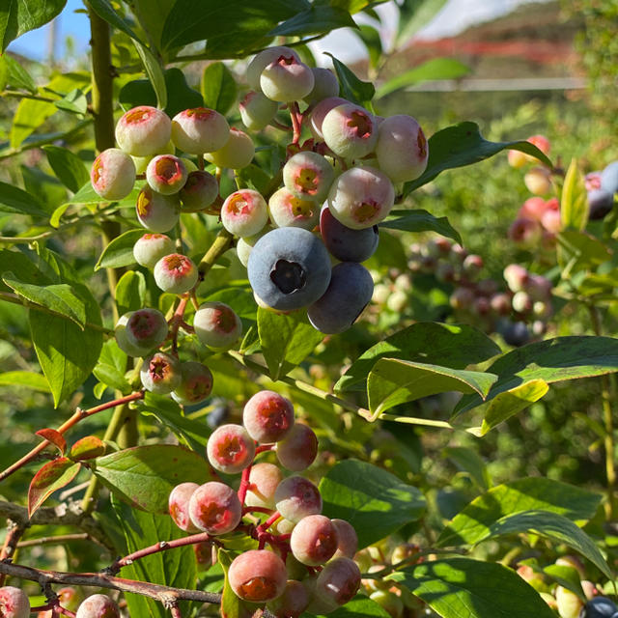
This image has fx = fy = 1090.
Q1. Tell me the distance between the pink unripe blueberry at 402,148 and the red-tinged leaf at 50,481. [mm] Tell me briefly.
A1. About 98 mm apart.

Q2. I'm about to grab the pink unripe blueberry at 402,148. How wide is it? [mm] Tell me briefly.
A2. Around 13 mm across.

Q3. Grasp planning: width of the blueberry at 289,268? [mm] Tell me briefly.
A3. I'd say 16 mm.

Q4. Can you measure the green leaf at 517,502 to the blueberry at 289,268? [mm] Tell me briefly.
A4. approx 101 mm

